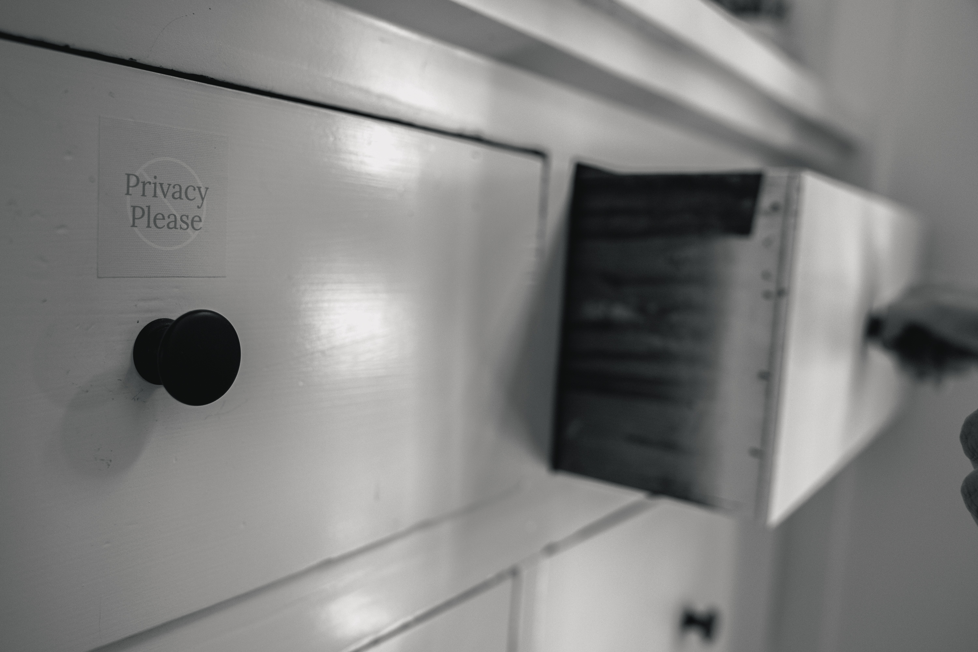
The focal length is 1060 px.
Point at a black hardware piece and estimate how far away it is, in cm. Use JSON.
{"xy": [189, 356], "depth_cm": 35.0}
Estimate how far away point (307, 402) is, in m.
0.429
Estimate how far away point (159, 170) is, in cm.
36.7
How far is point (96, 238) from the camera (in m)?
0.352
